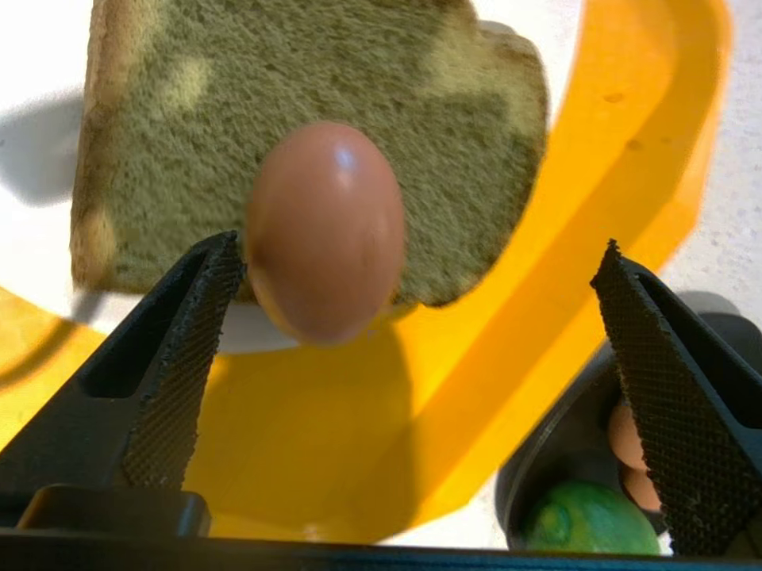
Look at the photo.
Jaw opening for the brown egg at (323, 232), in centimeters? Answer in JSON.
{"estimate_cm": 4.0}
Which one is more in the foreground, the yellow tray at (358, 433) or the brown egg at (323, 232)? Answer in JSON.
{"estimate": "brown egg"}
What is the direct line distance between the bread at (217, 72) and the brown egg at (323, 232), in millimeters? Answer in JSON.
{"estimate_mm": 49}
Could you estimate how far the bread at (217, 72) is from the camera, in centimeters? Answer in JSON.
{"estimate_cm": 12.7}
